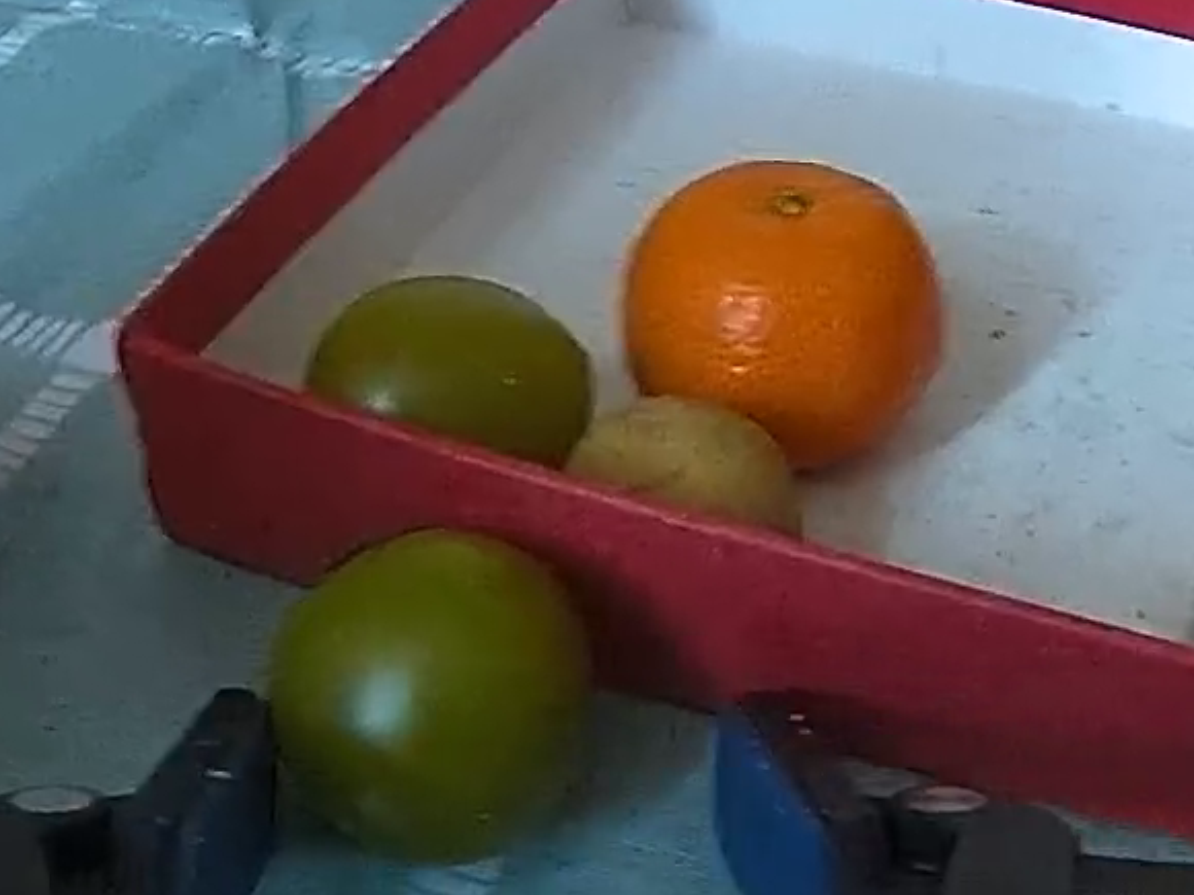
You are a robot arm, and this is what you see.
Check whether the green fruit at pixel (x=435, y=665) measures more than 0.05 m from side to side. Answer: Nope.
